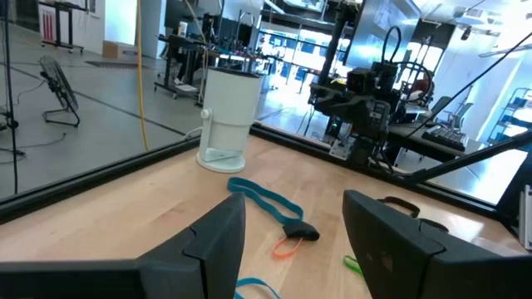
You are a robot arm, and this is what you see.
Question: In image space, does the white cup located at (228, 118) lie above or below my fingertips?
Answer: Above

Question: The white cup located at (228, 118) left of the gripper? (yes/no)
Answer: Yes

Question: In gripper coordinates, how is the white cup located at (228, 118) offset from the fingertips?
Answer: Left by 3.4 in, down by 2.2 in, forward by 15.5 in

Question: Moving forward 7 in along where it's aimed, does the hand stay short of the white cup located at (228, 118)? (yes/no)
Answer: Yes

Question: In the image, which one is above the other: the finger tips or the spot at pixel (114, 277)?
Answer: The finger tips

